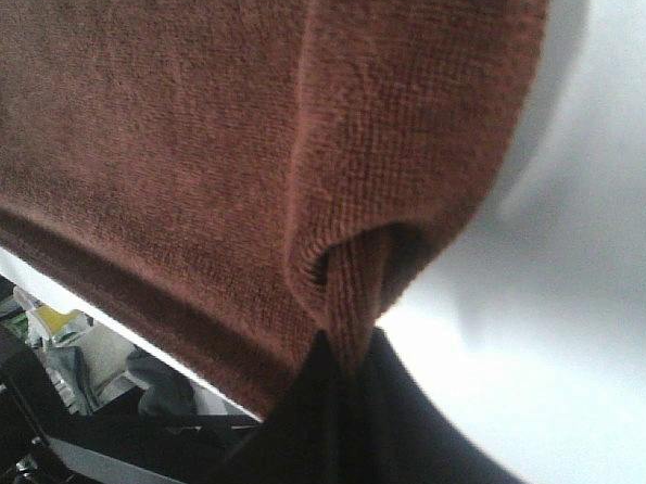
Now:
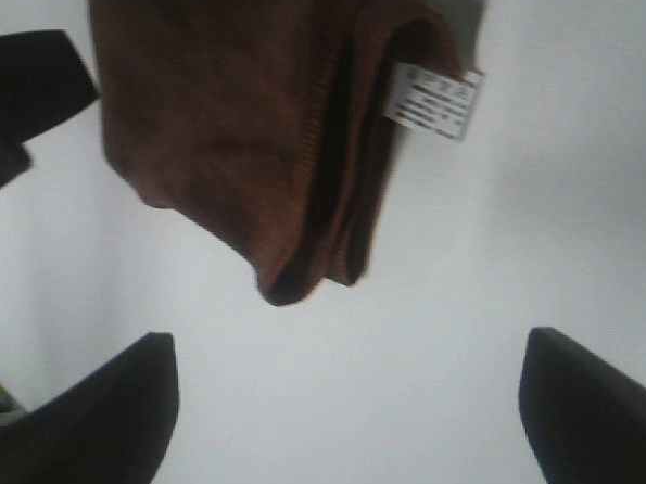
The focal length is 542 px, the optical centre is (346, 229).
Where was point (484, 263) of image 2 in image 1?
out of view
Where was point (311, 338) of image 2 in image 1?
out of view
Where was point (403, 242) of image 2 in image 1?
out of view
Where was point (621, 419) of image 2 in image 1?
on the gripper
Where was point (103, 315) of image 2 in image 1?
out of view
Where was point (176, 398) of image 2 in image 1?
on the gripper
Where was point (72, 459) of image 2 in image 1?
on the gripper
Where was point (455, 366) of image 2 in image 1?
out of view
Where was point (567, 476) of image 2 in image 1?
on the gripper
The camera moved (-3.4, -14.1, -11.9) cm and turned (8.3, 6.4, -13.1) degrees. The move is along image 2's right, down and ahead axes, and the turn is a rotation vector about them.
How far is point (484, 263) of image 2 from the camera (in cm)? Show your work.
Same point in image 1: out of view, so can't triangulate
Depth by eye ≈ 17.8 cm
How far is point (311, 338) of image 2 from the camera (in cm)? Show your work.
Same point in image 1: out of view, so can't triangulate
Depth by eye ≈ 23.9 cm
